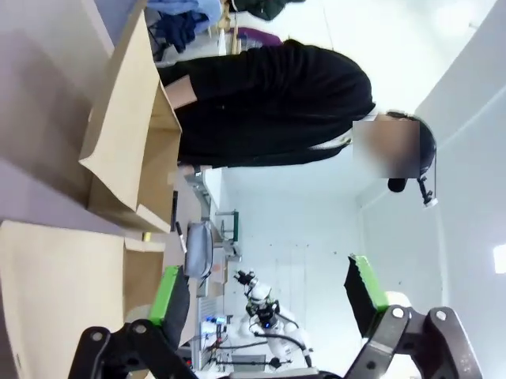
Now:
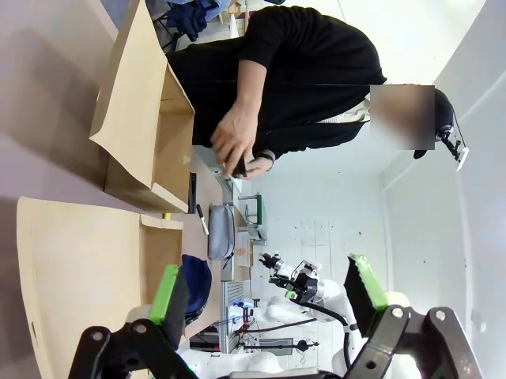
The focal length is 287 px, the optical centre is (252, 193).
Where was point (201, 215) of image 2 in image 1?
[179, 233]
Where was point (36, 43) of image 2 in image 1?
[28, 49]
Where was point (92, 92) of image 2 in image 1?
[80, 106]
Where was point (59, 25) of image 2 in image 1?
[53, 31]
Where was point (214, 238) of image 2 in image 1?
[192, 256]
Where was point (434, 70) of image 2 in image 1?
[418, 95]
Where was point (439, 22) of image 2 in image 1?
[426, 48]
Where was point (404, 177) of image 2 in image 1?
[381, 199]
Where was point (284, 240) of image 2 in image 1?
[259, 258]
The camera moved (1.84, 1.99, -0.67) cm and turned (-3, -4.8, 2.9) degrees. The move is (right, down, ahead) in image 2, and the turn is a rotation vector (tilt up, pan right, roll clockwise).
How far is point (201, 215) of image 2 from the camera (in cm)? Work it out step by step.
In image 1: (179, 233)
Lens distortion: small
With the camera's turn undone = (179, 233) rotated by (3, 4.8, -2.9) degrees = (206, 220)
Disparity in x = 206 - 201 = 5 px, too small to triangulate
Estimated depth ≈ 93.3 cm
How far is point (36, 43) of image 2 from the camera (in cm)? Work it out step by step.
In image 1: (28, 49)
Lens distortion: too large to triangulate
Estimated depth ≈ 24.6 cm
